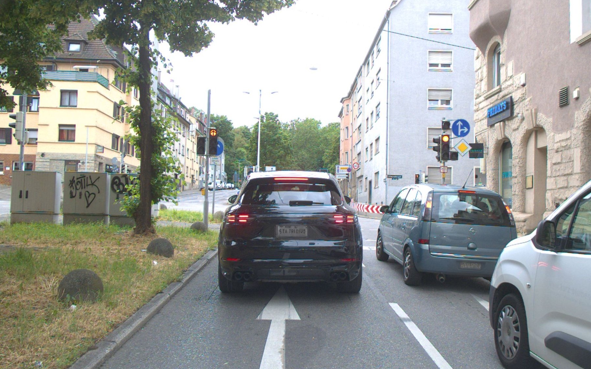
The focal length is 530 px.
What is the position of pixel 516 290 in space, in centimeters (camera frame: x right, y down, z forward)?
(204, 94, 485)

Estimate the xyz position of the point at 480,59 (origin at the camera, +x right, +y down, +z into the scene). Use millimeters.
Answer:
(6886, -4446, 19506)

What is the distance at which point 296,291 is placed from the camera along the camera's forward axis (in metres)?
6.95

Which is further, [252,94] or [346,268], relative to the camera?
[252,94]

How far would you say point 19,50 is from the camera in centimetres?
1174

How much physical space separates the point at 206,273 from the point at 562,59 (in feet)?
34.9

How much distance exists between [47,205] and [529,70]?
1403 cm

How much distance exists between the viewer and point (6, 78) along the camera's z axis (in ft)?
37.7

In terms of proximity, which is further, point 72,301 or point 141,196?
point 141,196

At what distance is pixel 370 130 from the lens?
47.8 meters

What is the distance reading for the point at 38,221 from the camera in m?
13.9

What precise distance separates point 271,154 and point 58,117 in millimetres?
24059

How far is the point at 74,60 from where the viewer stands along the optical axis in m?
50.9

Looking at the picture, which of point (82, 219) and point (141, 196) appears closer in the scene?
point (141, 196)

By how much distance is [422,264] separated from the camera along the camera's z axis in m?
7.99

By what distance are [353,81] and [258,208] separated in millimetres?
53372

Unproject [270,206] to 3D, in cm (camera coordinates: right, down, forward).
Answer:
(-33, 27, 676)

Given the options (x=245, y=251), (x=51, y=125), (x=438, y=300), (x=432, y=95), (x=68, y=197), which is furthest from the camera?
(x=51, y=125)

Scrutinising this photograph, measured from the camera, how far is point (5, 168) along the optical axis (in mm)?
50969

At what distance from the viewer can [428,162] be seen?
3784cm

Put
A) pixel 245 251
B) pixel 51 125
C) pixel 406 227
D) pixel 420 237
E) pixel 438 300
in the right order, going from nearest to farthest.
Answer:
pixel 245 251 < pixel 438 300 < pixel 420 237 < pixel 406 227 < pixel 51 125

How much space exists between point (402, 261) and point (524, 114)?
8.85m

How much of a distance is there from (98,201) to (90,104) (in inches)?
1474
